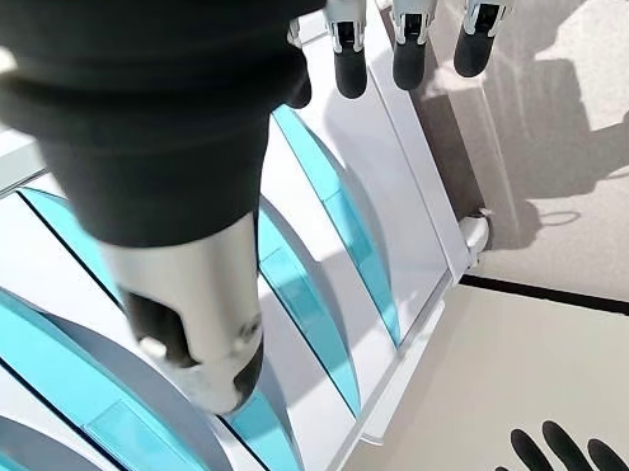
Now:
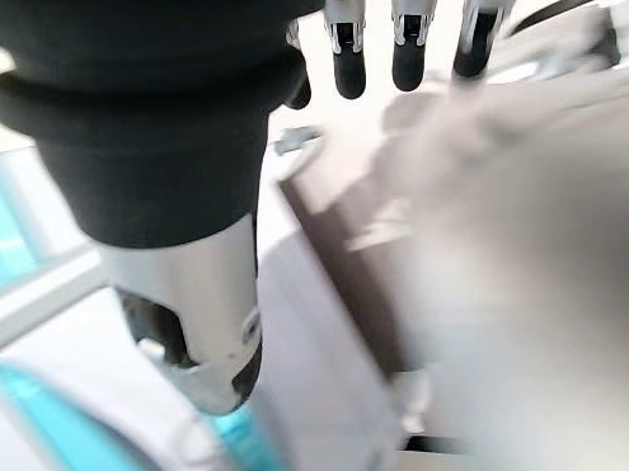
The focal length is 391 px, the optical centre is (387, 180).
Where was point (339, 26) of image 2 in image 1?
on the gripper
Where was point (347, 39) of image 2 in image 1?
on the gripper
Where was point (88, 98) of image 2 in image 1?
on the gripper
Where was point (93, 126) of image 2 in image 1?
on the gripper
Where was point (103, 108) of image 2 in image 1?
on the gripper
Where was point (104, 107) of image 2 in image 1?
on the gripper
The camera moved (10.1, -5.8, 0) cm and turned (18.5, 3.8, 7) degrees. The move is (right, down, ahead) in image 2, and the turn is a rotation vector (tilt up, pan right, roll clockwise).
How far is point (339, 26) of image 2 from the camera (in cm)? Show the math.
Match in image 1: it moves with the camera, so can't triangulate
Depth ≈ 15.2 cm
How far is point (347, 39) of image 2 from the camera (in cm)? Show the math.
Match in image 1: it moves with the camera, so can't triangulate
Depth ≈ 15.8 cm
